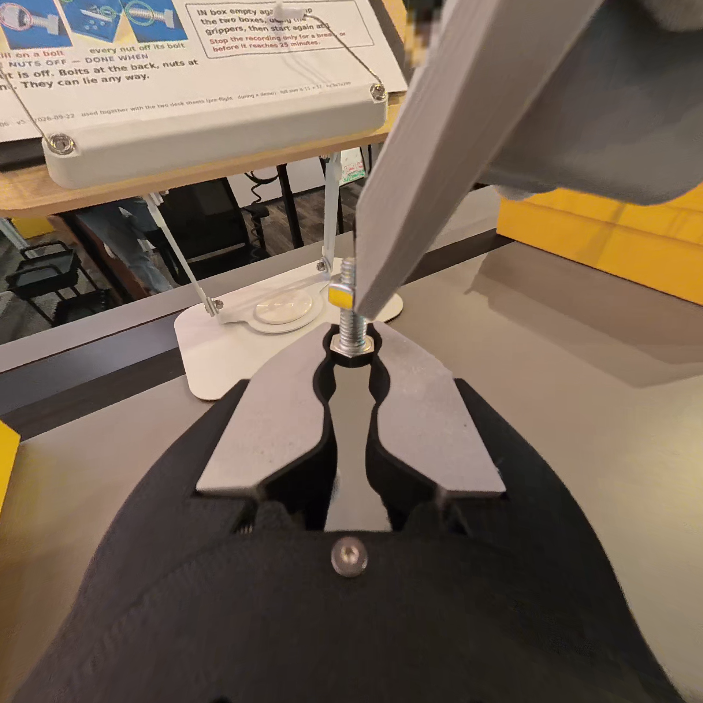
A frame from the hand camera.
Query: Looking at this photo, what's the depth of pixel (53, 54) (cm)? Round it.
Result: 17 centimeters
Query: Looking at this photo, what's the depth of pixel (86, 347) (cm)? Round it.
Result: 32 centimeters
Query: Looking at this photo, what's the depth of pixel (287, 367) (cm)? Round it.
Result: 10 centimeters
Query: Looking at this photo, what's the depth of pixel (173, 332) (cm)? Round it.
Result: 33 centimeters
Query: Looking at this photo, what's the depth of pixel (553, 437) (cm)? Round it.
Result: 20 centimeters
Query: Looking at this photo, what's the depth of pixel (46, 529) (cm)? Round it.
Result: 19 centimeters
